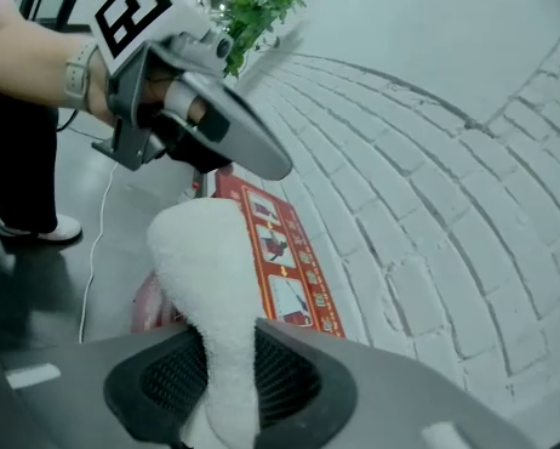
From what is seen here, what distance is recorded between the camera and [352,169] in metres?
0.418

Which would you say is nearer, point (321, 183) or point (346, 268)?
point (346, 268)

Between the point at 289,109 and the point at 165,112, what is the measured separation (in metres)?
0.712

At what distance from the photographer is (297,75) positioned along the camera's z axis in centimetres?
74.4

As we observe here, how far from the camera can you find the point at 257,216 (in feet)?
0.900

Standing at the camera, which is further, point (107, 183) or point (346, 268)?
point (107, 183)

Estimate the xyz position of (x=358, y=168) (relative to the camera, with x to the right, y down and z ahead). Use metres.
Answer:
(0.180, -0.126, 0.409)

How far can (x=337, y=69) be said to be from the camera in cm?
56.4

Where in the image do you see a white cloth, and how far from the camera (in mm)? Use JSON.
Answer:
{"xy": [204, 278], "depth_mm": 79}

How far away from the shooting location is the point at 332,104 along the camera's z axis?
0.529 m

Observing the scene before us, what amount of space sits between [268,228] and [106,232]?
27.35 inches

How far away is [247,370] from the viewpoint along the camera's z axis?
7.9 centimetres

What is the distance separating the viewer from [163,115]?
108 millimetres

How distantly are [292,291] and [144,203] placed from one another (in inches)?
34.14

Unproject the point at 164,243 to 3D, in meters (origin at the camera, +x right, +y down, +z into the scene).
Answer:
(-0.055, 0.009, 0.075)

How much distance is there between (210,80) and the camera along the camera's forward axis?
103 millimetres

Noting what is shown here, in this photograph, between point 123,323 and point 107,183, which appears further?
point 107,183

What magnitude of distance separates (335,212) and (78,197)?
95.1 centimetres
